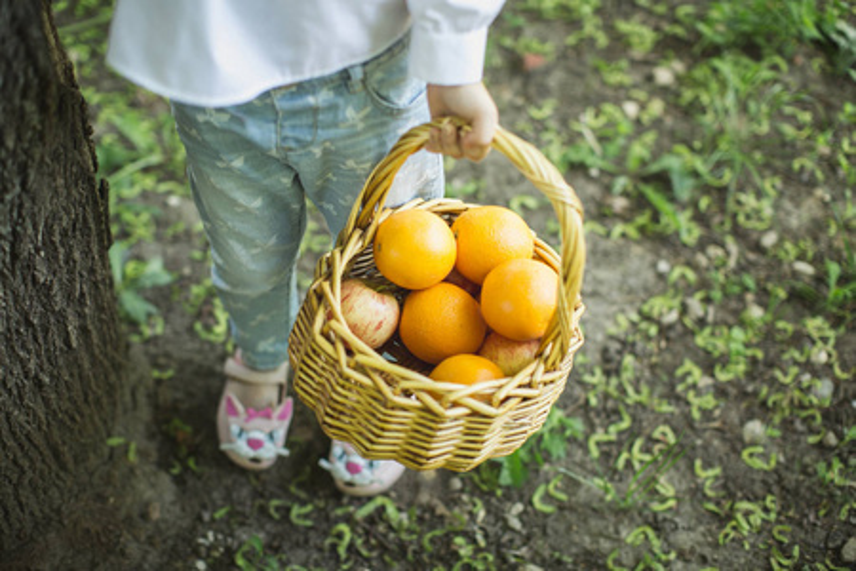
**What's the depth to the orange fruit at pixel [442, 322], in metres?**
Its depth is about 0.973m.

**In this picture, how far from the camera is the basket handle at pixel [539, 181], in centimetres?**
The basket handle at pixel [539, 181] sits about 87.3cm away.

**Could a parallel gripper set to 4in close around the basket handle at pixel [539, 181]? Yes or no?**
No

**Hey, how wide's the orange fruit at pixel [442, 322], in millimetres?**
It's about 69mm across.

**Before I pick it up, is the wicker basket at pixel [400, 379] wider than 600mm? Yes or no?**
No

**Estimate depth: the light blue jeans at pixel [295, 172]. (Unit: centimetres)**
It's 100.7cm away.

